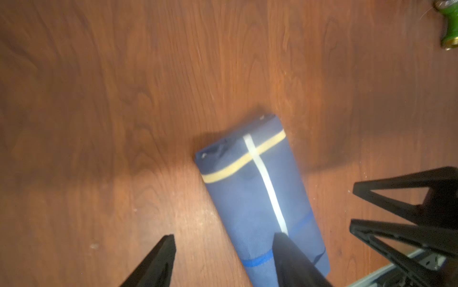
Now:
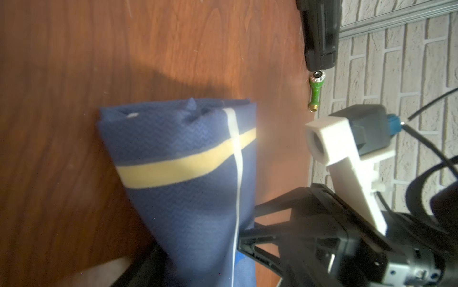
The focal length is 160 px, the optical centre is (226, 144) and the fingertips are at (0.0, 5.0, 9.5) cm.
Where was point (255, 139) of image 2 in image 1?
[283, 139]
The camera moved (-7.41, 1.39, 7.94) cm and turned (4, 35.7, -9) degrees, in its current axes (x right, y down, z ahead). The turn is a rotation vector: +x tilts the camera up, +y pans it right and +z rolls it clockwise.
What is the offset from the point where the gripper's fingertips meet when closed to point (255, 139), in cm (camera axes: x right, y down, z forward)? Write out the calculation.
Match in image 1: (283, 139)
Lens distortion: small
Without the rotation = (283, 139) rotated by (-4, -35.7, 9) degrees = (179, 151)
Shift in x = 179 - 255 = -76 px
Pixels from centre = 179 - 226 = -47 px
Depth = (focal length * move right - pixels from centre * move ahead) / shift = (160 * (-7.41) - (-47) * 7.94) / (-76) = (-1185.6 - (-373.18)) / (-76) = -812.42 / (-76) = 10.7 cm
Right of the camera = (x - centre x) * depth / focal length = (255 - 226) * 10.7 / 160 = 1.9 cm
Down from the camera = (y - centre y) * depth / focal length = (139 - 144) * 10.7 / 160 = -0.3 cm
Offset = (right, down, depth) - fingertips = (1.9, -0.3, 10.7) - (0.0, 5.0, 9.5) = (1.9, -5.3, 1.2) cm
Between the fingers? no
